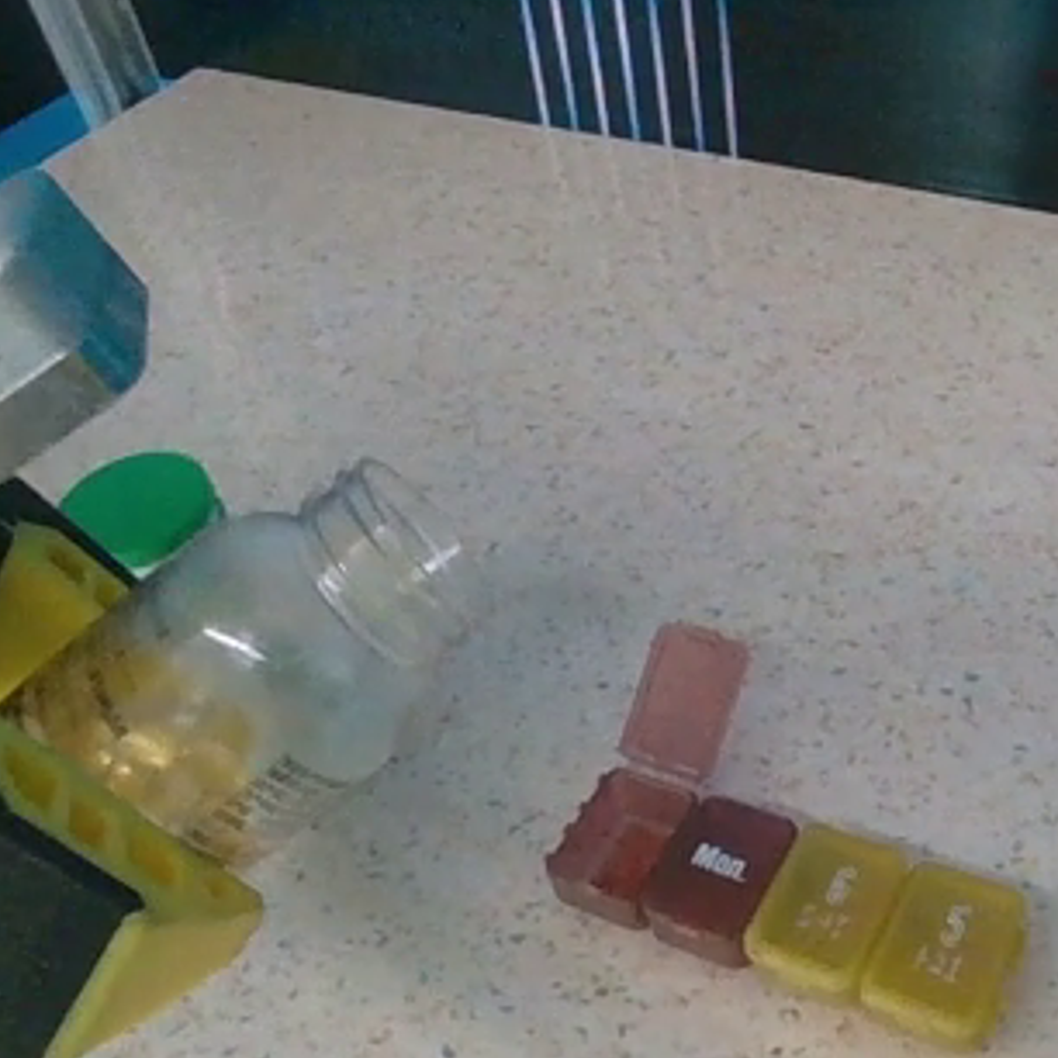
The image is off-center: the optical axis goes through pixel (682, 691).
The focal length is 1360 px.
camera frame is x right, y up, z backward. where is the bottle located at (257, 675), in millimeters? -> -68, 3, -217
